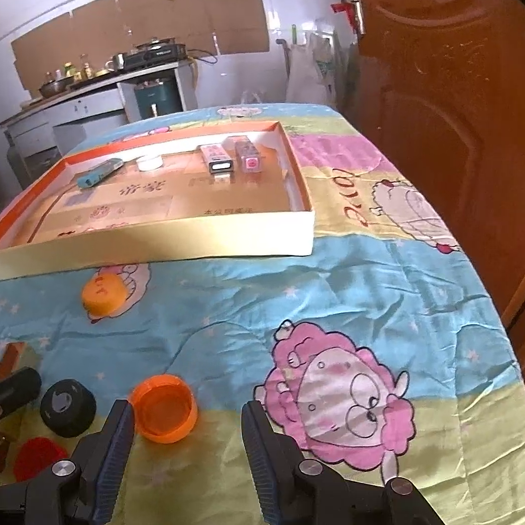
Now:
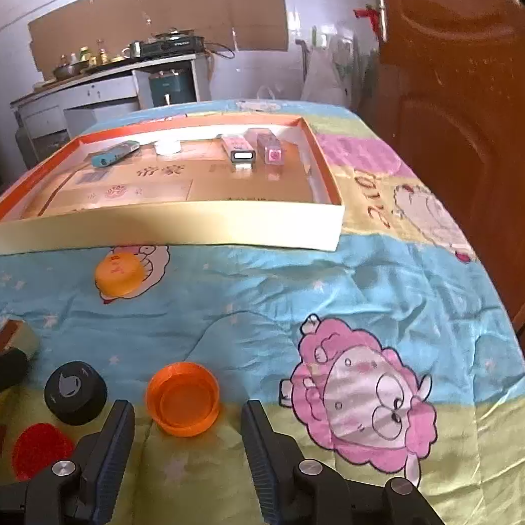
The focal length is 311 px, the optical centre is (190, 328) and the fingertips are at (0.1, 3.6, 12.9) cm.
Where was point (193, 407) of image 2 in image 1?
[172, 416]
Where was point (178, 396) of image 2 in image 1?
[158, 406]
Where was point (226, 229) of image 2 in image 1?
[203, 243]
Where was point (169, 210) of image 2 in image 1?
[148, 230]
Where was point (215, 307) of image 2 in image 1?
[192, 321]
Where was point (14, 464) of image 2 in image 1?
[14, 474]
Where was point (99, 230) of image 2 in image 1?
[85, 253]
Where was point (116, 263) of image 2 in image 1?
[100, 284]
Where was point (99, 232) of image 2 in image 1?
[85, 254]
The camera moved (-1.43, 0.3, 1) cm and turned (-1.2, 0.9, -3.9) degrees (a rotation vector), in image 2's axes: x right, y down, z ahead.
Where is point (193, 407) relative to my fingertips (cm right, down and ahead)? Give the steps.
Match in image 1: (172, 416)
Lens distortion: small
With the camera's turn undone = (172, 416) rotated by (1.2, -0.9, 3.9) degrees = (162, 408)
Shift in x = 162 - 193 = -31 px
Pixels from centre = 162 - 190 = -28 px
Depth = (focal length × move right - pixels from centre × move ahead) / shift = (311 × (-1.43) - (-28) × 1) / (-31) = (-444.73 - (-28)) / (-31) = -416.73 / (-31) = 13.4 cm
Right of the camera = (x - centre x) × depth / focal length = (193 - 190) × 13.4 / 311 = 0.1 cm
Down from the camera = (y - centre y) × depth / focal length = (407 - 328) × 13.4 / 311 = 3.4 cm
Offset = (right, down, depth) - fingertips = (0.1, 3.4, 13.4) - (0.1, 3.6, 12.9) = (0.0, -0.2, 0.5) cm
Between the fingers? maybe
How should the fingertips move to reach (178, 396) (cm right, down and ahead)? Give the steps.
Match in image 1: (158, 406)
Lens distortion: small
With the camera's turn undone = (158, 406) rotated by (1.2, -0.9, 3.9) degrees = (148, 397)
Shift in x = 148 - 178 = -30 px
Pixels from centre = 148 - 190 = -42 px
Depth = (focal length × move right - pixels from centre × move ahead) / shift = (311 × (-1.43) - (-42) × 1) / (-30) = (-444.73 - (-42)) / (-30) = -402.73 / (-30) = 13.4 cm
Right of the camera = (x - centre x) × depth / focal length = (178 - 190) × 13.4 / 311 = -0.5 cm
Down from the camera = (y - centre y) × depth / focal length = (396 - 328) × 13.4 / 311 = 2.9 cm
Offset = (right, down, depth) - fingertips = (-0.5, 2.9, 13.4) - (0.1, 3.6, 12.9) = (-0.6, -0.7, 0.5) cm
Between the fingers? maybe
